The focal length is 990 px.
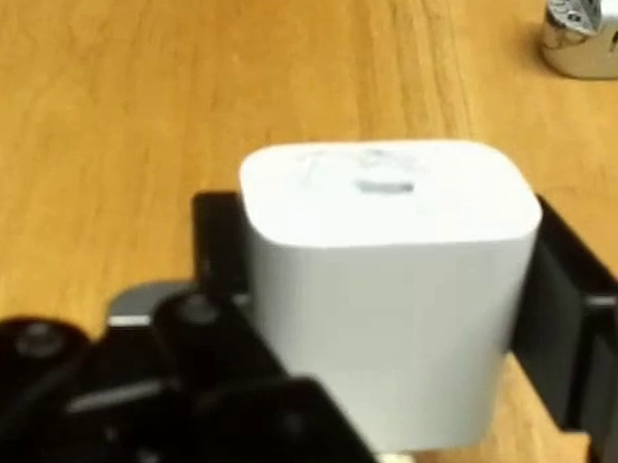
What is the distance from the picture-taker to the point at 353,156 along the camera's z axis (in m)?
0.159

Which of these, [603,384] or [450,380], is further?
[450,380]

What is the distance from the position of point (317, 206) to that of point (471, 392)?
40 mm

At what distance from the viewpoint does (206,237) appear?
0.488ft

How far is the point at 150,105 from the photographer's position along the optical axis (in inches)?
10.85

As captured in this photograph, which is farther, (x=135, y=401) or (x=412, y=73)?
(x=412, y=73)

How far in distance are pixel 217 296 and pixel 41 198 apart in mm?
133

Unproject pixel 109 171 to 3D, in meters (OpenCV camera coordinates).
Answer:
(-0.052, -0.016, 0.255)

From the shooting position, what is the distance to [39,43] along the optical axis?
29.2cm

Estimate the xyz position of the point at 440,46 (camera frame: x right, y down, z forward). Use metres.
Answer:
(0.040, -0.057, 0.307)

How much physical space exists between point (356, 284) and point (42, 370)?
51 mm

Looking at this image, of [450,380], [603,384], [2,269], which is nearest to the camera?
[603,384]

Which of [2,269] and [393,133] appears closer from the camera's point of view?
[2,269]

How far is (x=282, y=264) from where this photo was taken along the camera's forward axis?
14.0cm

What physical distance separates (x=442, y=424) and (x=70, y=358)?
0.234ft

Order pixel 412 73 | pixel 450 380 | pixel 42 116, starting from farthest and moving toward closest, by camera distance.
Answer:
pixel 412 73 → pixel 42 116 → pixel 450 380

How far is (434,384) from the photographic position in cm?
15.7

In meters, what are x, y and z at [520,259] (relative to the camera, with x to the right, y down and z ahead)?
(0.031, 0.004, 0.148)

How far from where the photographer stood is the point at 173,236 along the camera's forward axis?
0.790 ft

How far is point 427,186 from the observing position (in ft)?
0.502

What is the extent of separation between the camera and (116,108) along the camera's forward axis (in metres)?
0.274

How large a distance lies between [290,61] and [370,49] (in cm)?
2.6

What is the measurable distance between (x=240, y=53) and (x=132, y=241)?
0.274 ft
